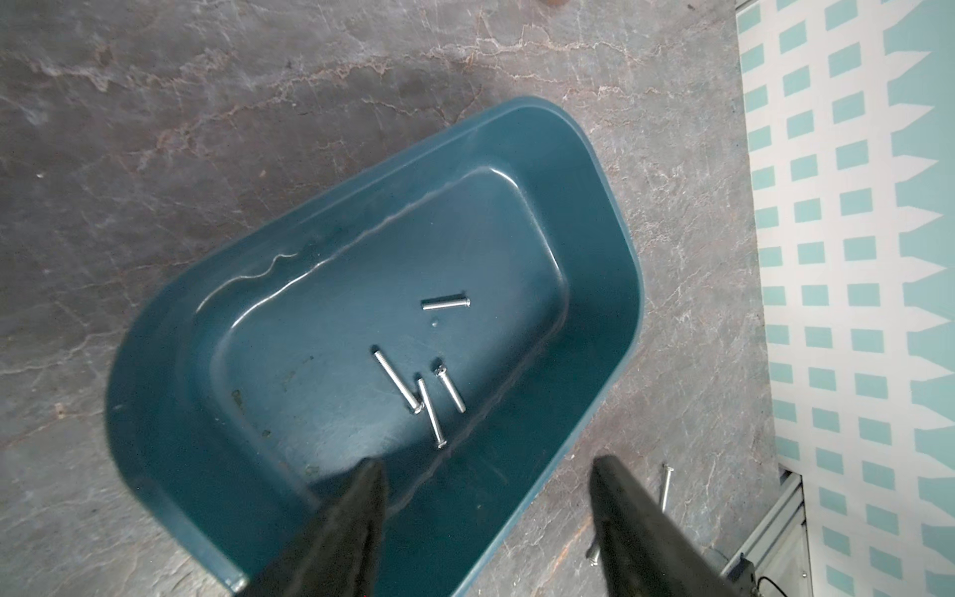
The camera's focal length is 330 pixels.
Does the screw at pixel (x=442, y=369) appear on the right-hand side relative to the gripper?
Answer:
no
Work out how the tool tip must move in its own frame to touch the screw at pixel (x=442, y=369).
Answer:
2.4 cm to the left, 4.8 cm down, 10.3 cm forward
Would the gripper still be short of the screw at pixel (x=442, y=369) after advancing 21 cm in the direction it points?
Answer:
no
